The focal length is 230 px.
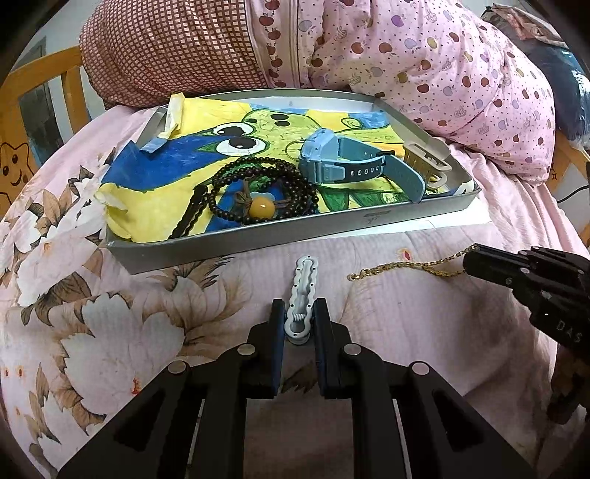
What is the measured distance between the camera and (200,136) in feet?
0.761

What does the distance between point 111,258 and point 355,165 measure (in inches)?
7.50

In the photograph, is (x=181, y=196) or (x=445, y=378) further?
(x=181, y=196)

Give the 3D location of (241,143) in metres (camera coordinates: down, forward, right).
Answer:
(-0.117, 0.229, -0.061)

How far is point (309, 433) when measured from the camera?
8.2 cm

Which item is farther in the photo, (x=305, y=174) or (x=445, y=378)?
(x=305, y=174)

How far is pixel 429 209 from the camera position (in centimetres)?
17.6

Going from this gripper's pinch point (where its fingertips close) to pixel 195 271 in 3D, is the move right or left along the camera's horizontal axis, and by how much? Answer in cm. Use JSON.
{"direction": "left", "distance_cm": 6.0}

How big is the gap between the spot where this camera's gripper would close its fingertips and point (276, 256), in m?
0.035

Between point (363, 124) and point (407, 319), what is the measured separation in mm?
291

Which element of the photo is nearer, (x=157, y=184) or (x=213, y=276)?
(x=213, y=276)

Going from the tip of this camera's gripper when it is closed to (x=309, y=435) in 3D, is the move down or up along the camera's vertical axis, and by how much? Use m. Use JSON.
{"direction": "down", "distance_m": 0.056}

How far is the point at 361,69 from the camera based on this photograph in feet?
0.820

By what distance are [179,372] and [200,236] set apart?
0.245 feet

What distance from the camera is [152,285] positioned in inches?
4.32

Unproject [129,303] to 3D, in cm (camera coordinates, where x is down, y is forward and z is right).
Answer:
(3.0, 9.6, -9.1)

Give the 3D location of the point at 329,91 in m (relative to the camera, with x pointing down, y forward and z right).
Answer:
(-0.246, 0.291, 0.052)

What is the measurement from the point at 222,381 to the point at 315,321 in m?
0.051

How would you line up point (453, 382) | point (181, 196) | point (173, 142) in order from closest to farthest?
point (453, 382) → point (181, 196) → point (173, 142)

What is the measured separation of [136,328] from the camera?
3.72 inches

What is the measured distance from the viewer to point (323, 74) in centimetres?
28.1

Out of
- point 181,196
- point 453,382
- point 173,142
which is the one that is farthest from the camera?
point 173,142

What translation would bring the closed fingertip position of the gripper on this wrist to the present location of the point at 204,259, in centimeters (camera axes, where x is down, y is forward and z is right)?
(-2.8, 0.2, -5.7)

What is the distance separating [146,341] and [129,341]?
0.011 metres

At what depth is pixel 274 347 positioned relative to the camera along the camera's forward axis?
0.272 feet

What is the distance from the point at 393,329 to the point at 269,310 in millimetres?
75

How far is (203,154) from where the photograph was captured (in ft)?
0.692
